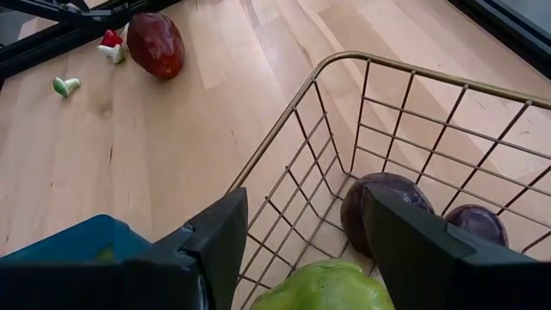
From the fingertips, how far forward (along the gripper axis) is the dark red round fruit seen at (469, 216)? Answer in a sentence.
The remaining forward travel before the fingers are even with the dark red round fruit seen at (469, 216) is 66 mm.

